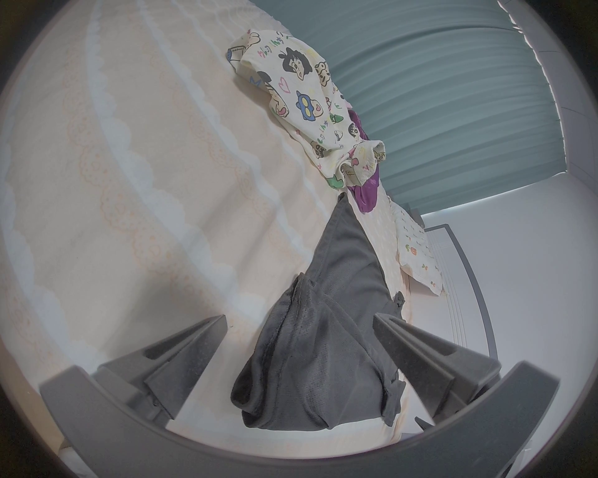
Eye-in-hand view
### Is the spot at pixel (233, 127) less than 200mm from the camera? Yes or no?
yes

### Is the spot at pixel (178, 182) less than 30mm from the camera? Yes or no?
no

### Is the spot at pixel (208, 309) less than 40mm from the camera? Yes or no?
no

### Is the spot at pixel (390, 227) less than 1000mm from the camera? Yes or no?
yes

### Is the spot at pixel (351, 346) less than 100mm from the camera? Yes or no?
no

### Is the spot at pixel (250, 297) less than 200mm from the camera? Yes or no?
yes

